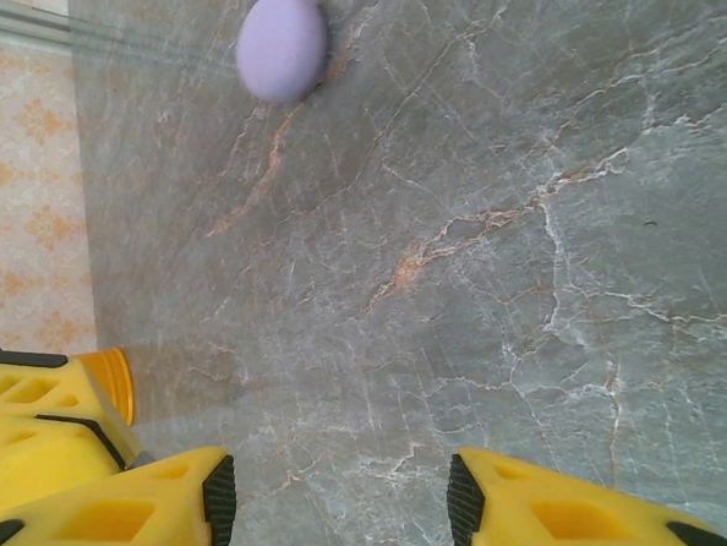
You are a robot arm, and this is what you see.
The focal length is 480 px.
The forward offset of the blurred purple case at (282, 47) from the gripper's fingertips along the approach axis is 0.17 meters.
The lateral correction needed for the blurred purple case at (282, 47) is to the left.
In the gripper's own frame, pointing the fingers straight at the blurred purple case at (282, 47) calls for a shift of 0.03 meters left and 0.08 meters up.
